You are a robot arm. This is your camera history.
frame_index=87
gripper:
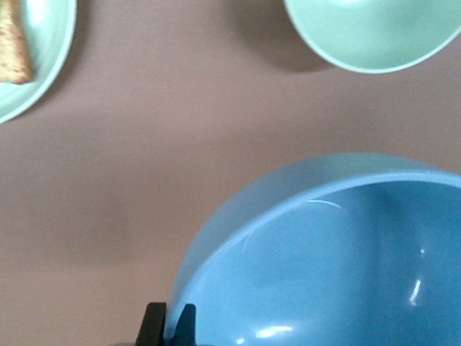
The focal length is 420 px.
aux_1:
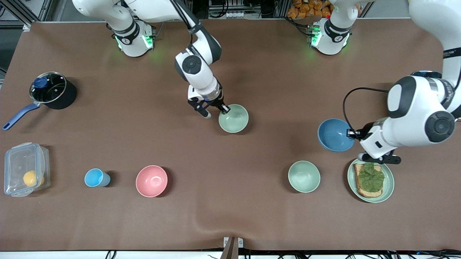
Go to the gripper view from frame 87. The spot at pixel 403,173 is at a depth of 11.9 cm.
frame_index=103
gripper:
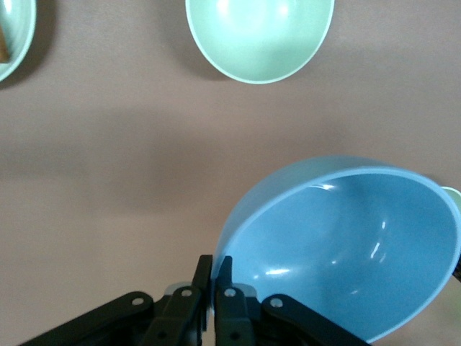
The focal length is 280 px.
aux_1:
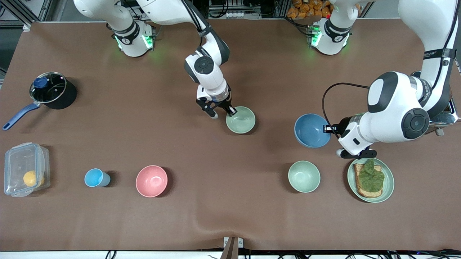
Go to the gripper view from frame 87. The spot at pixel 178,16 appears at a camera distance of 30.9 cm.
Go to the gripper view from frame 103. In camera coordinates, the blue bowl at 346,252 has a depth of 19.2 cm.
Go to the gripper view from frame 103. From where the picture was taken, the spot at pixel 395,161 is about 40.8 cm away.
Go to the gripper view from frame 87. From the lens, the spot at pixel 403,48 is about 30.2 cm away.
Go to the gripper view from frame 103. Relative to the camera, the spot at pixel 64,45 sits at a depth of 28.3 cm.
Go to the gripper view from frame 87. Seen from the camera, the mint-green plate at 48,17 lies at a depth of 28.7 cm.
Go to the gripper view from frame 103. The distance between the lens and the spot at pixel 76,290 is 42.1 cm.
